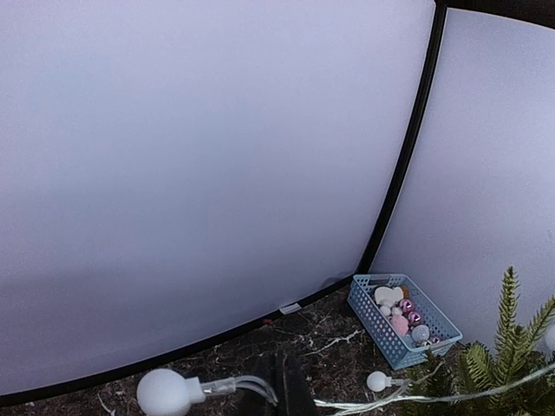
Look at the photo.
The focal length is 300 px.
depth difference (pixel (182, 304) farther than the back wall at (173, 173)):
11.4 centimeters
the small white tag at (290, 308) distance from viewpoint:
75.6 centimeters
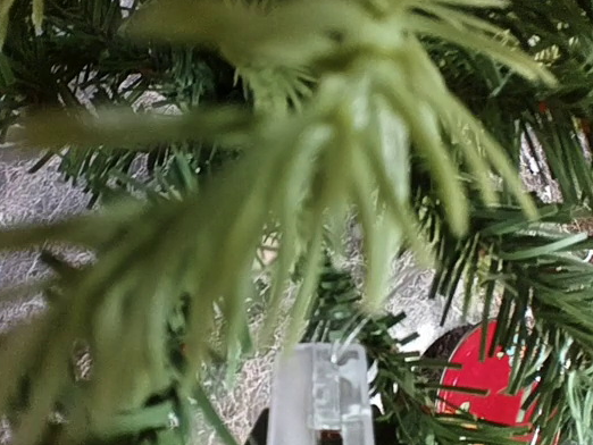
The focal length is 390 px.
depth difference (pixel (492, 374) farther than pixel (247, 410)):
5.8 centimeters
pixel (236, 416) distance from viewpoint:
21.9 centimeters
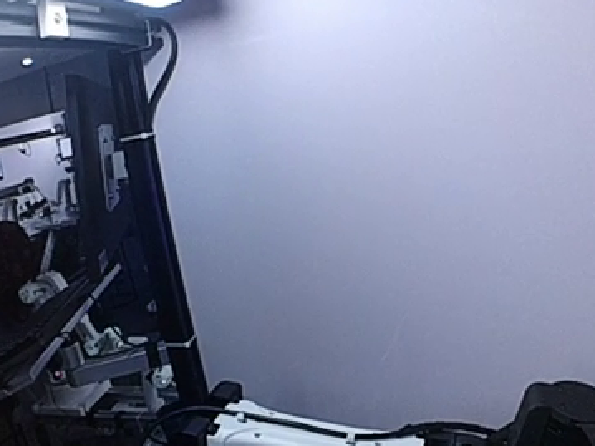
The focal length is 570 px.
pixel (237, 151) distance from viewpoint:
62.2 centimeters
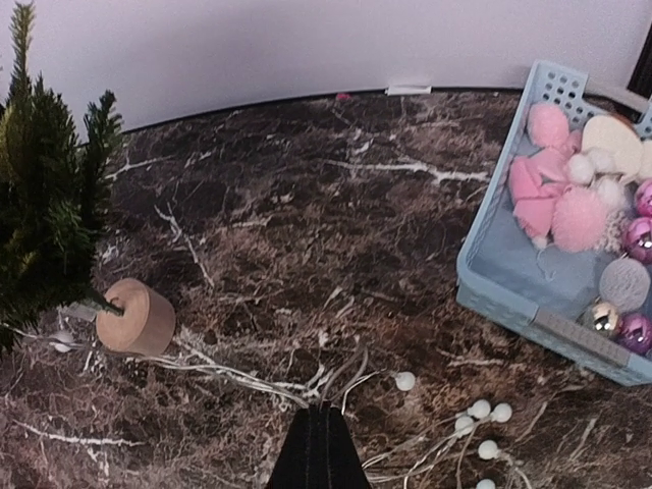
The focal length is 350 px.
pixel (508, 421) distance from viewpoint:
23.0 centimeters
